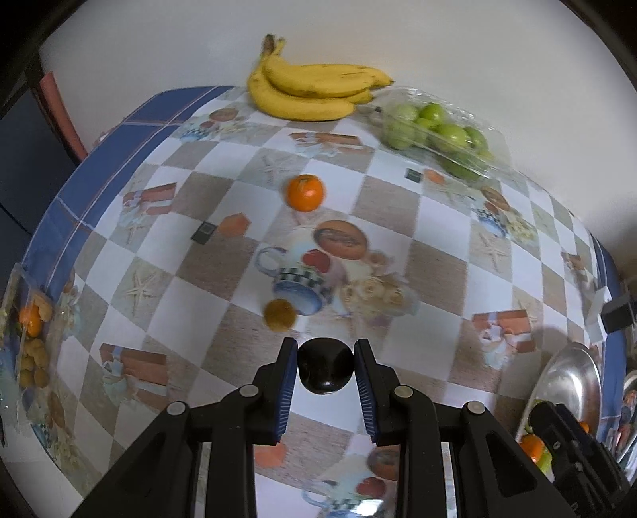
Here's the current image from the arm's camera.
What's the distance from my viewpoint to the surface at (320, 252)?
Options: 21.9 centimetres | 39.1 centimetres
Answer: 21.9 centimetres
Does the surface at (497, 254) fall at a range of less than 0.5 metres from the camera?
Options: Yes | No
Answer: Yes
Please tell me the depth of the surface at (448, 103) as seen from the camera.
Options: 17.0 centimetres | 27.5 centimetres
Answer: 27.5 centimetres
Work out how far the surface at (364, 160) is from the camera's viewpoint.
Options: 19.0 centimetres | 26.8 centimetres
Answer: 26.8 centimetres
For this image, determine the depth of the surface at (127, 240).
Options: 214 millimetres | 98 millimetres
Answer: 214 millimetres
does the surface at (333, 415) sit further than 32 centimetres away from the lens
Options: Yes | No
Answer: No
